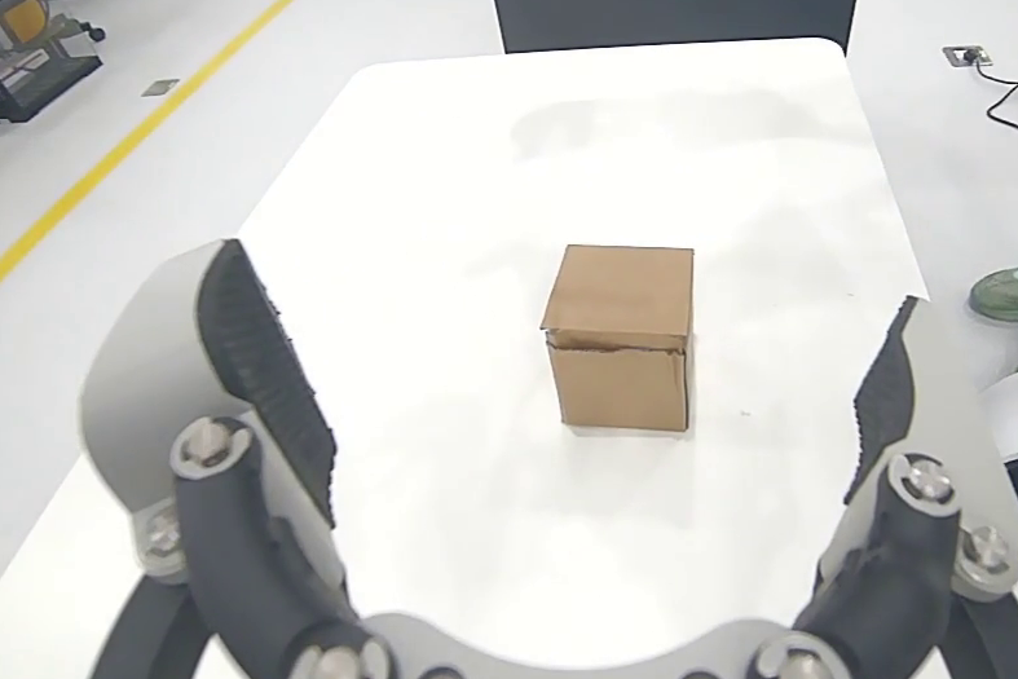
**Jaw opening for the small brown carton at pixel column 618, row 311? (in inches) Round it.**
It measures about 3 in.

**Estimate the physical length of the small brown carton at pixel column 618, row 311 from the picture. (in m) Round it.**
Looks like 0.11 m.

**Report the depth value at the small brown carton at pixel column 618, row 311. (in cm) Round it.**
Around 34 cm.

